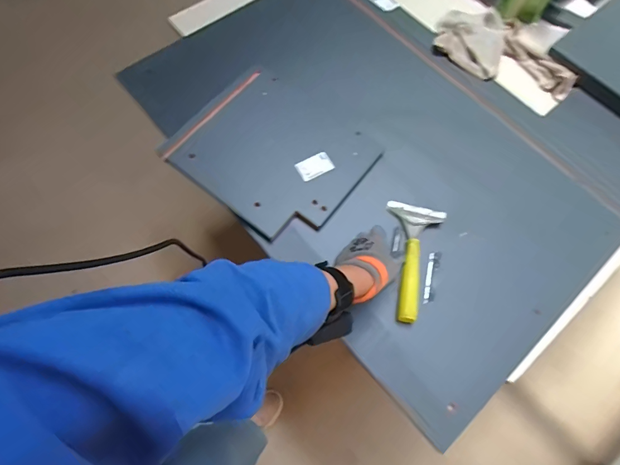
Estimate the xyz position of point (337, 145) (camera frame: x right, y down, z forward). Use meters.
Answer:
(0.053, -0.168, 0.723)

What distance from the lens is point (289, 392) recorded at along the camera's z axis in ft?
3.971

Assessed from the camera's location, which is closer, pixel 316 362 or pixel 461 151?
pixel 461 151

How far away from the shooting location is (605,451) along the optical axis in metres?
1.258

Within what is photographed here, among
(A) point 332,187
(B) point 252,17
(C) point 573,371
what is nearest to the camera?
(A) point 332,187

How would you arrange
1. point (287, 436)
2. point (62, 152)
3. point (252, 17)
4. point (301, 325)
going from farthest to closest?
point (287, 436)
point (62, 152)
point (252, 17)
point (301, 325)

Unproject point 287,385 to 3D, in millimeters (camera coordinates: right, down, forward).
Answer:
(-73, 496, 1209)

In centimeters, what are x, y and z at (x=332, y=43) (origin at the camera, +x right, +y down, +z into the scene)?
(4.7, -39.4, 77.9)

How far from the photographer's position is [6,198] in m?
1.086

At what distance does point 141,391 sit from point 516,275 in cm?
67.4

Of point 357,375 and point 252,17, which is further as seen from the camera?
point 357,375

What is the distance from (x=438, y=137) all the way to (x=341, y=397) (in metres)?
0.926

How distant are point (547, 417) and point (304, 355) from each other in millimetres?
903

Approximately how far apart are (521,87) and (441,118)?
11.29 inches

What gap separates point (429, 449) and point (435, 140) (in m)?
1.047

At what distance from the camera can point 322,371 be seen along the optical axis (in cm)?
123.9

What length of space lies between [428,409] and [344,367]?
2.270 ft

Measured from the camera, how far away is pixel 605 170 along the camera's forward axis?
29.84 inches

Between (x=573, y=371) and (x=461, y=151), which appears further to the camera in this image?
(x=573, y=371)

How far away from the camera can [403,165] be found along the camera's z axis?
2.321ft

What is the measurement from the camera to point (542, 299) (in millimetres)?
665

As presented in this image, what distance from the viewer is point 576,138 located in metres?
0.784

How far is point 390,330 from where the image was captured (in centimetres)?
62.1
